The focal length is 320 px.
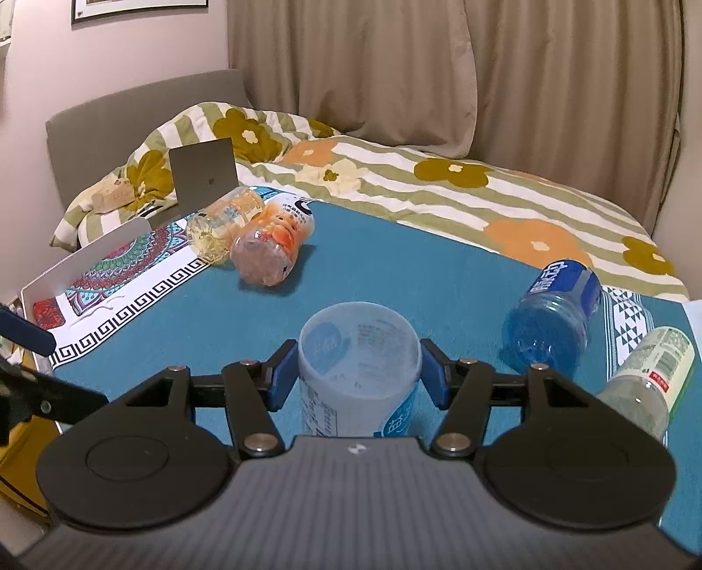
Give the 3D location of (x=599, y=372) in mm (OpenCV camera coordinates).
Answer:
(204, 86, 206)

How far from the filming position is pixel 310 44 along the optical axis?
4.386ft

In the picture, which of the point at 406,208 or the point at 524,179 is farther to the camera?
the point at 524,179

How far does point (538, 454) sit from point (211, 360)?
0.774ft

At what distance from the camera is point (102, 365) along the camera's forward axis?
0.21 m

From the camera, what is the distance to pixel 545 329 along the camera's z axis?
193 mm

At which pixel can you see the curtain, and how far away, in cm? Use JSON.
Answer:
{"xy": [438, 70], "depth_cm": 114.6}

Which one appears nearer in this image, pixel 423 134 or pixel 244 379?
pixel 244 379

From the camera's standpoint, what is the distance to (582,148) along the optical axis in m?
1.08

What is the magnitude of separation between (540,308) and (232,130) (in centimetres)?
132.9

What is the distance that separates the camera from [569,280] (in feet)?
0.68

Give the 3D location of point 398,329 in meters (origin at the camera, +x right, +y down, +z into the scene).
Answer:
(0.018, 0.025, 0.131)

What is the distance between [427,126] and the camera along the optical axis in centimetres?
132.1

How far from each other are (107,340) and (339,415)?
0.26 metres

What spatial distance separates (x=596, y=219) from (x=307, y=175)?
3.222 feet

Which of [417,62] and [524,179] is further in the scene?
[417,62]

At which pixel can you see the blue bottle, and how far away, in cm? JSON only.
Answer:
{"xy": [555, 314], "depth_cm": 18.5}

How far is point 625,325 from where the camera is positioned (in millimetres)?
245

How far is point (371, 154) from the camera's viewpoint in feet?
3.93
